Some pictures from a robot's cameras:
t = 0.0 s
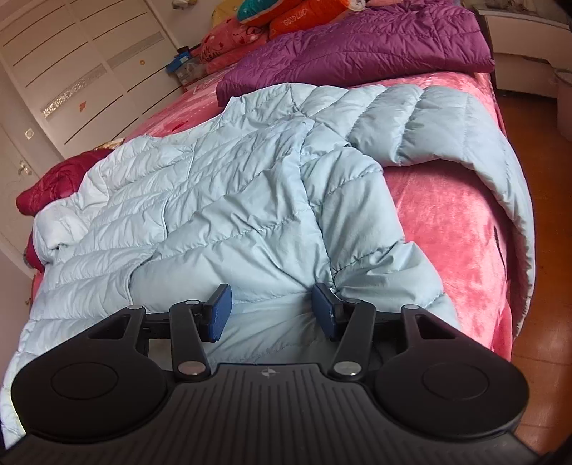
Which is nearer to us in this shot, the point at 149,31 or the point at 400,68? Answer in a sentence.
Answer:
The point at 400,68 is the nearer one.
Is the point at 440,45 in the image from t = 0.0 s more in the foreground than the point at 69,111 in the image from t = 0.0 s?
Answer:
yes
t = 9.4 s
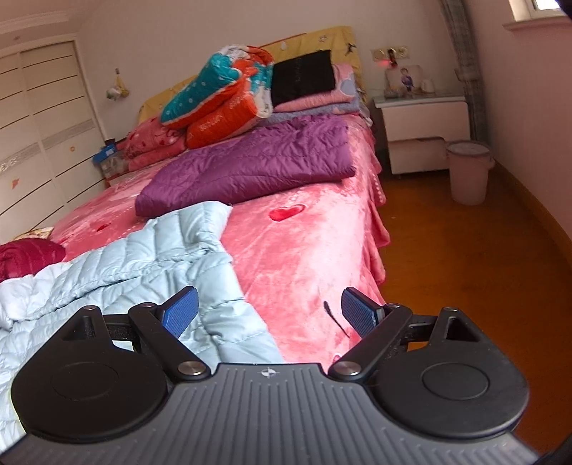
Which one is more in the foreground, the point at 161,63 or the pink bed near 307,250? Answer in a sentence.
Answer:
The pink bed near 307,250 is in front.
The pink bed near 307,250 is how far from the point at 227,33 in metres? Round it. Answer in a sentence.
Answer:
It comes to 2.0 m.
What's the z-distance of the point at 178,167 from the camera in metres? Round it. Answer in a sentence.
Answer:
That's 0.6 m.
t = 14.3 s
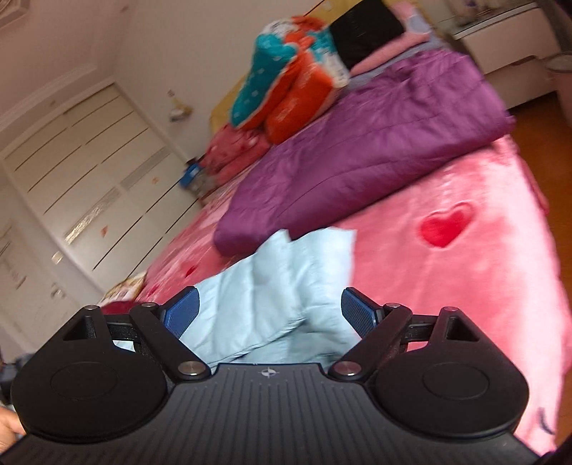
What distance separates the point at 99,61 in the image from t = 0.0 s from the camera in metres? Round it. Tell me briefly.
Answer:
Depth: 1.7 m.
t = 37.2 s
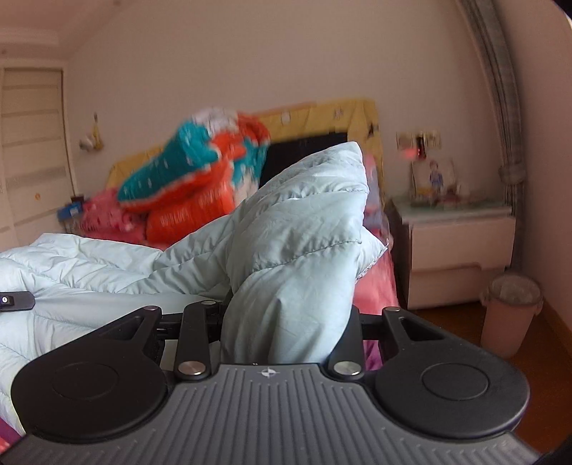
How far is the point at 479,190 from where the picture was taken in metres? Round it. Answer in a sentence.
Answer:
Its depth is about 1.1 m.
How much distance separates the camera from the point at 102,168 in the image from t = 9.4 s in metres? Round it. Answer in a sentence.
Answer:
I'd say 2.4 m.
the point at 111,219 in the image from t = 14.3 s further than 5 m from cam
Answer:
no
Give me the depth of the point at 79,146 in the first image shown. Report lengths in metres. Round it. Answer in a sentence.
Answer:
The point at 79,146 in the first image shown sits about 1.8 m away.
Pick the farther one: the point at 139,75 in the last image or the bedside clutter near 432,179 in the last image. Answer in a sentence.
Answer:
That would be the point at 139,75 in the last image.
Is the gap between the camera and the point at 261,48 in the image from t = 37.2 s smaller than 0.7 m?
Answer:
no
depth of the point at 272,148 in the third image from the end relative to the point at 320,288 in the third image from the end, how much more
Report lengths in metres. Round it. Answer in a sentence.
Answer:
That's about 0.3 m.
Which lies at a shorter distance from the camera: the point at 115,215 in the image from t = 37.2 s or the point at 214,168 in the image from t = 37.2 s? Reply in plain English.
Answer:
Looks like the point at 214,168 in the image from t = 37.2 s.
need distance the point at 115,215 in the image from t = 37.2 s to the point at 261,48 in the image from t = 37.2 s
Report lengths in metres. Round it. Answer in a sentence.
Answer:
It's about 1.2 m.
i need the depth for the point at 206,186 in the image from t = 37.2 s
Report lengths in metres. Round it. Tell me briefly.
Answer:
Somewhere near 0.9 m.
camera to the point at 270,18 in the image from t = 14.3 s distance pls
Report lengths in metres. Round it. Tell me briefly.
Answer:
1.4 m or so.
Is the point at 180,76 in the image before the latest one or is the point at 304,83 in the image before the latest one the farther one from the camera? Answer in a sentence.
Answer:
The point at 180,76 in the image before the latest one is farther.
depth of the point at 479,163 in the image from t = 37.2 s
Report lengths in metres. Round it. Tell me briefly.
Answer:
1.0 m from the camera.
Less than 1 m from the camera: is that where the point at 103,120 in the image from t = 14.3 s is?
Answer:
no
